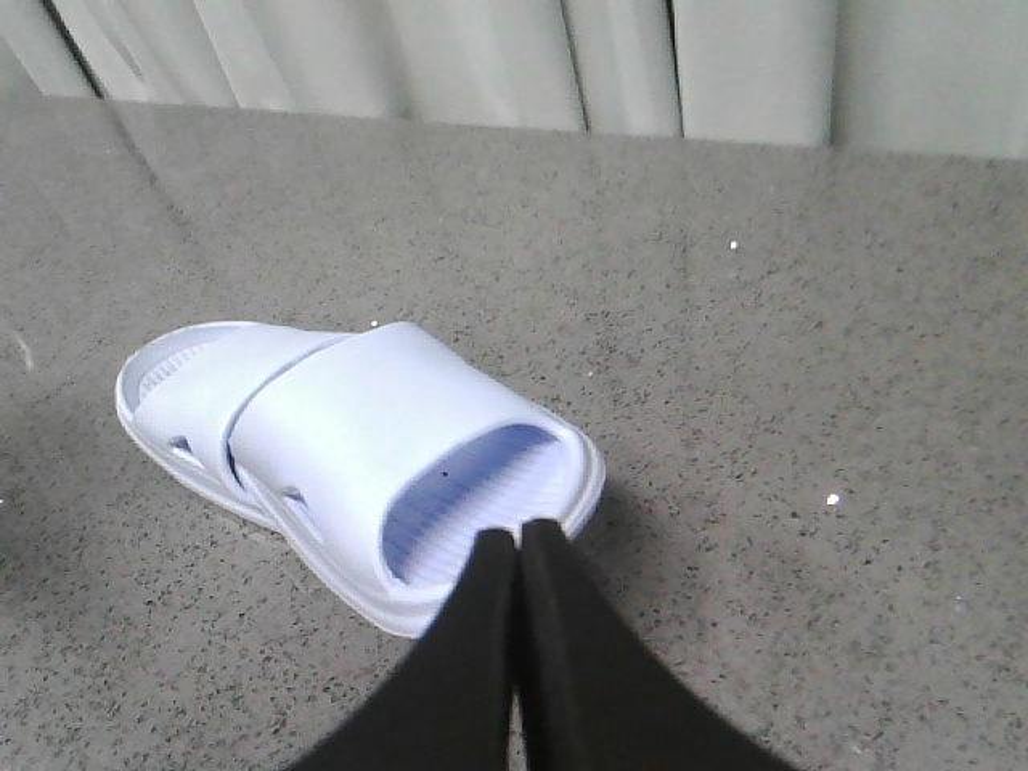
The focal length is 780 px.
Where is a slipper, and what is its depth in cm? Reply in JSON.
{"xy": [370, 445], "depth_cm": 26.1}
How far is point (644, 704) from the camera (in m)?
0.070
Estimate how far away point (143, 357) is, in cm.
41.8
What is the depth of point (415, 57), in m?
0.629
